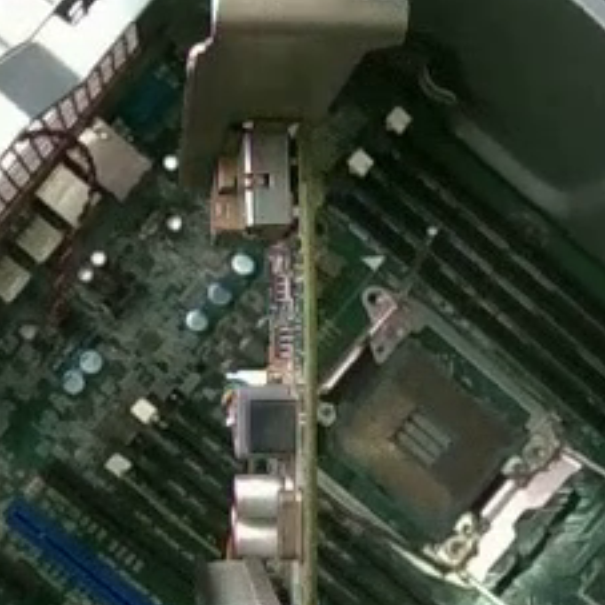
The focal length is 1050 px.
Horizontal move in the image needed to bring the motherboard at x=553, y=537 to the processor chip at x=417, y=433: left.
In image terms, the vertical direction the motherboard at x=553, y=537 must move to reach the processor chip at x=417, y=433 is up.
